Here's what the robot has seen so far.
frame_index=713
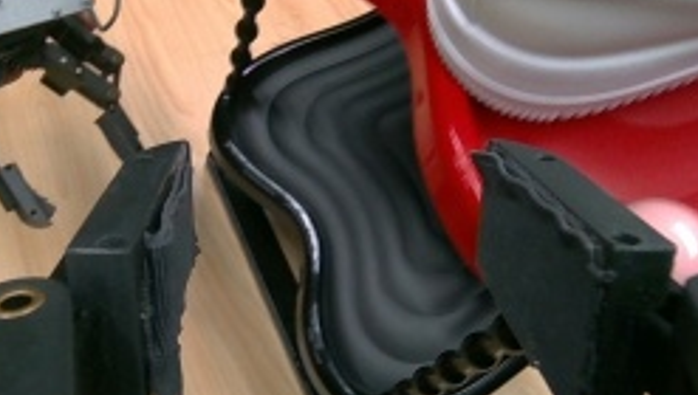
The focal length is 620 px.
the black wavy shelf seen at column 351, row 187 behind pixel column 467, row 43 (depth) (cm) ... 24.7
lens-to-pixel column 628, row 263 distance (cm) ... 7.3
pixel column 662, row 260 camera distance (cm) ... 7.3
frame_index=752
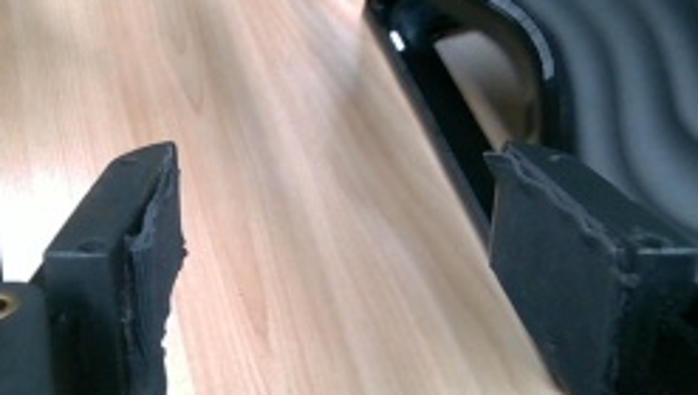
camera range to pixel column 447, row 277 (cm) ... 33.3
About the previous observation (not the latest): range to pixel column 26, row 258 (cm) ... 46.3
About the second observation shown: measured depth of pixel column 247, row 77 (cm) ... 38.0
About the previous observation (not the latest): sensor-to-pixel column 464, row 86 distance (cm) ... 22.4
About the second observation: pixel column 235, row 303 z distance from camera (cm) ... 31.5
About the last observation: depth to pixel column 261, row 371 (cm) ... 30.2
